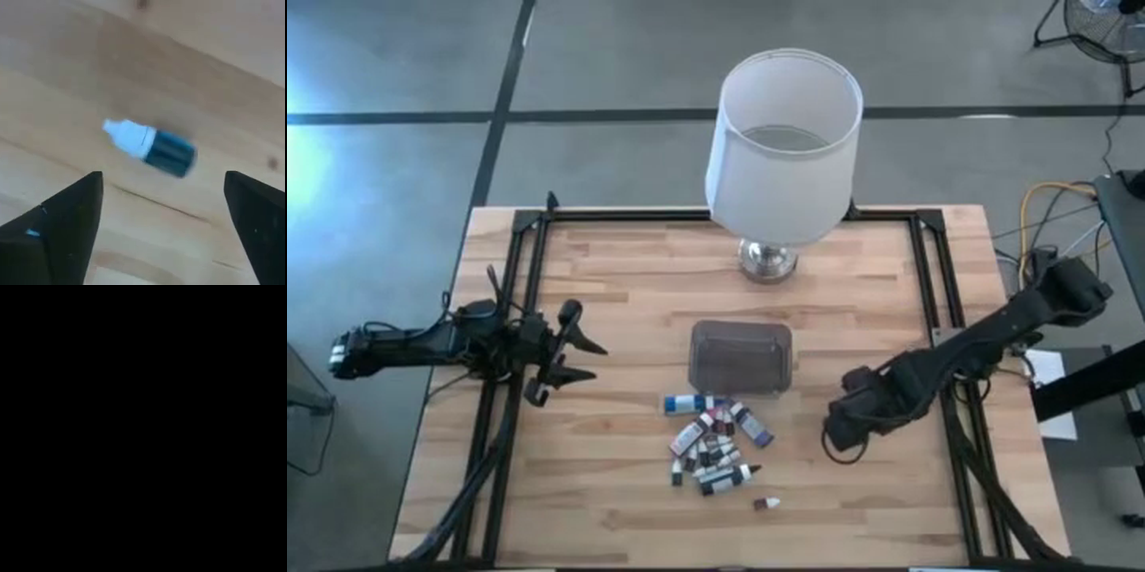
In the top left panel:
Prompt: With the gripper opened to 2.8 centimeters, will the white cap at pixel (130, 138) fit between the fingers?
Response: yep

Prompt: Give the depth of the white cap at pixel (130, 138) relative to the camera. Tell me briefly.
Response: I'd say 13.7 centimeters.

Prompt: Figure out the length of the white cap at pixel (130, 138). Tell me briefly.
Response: I'd guess 2.9 centimeters.

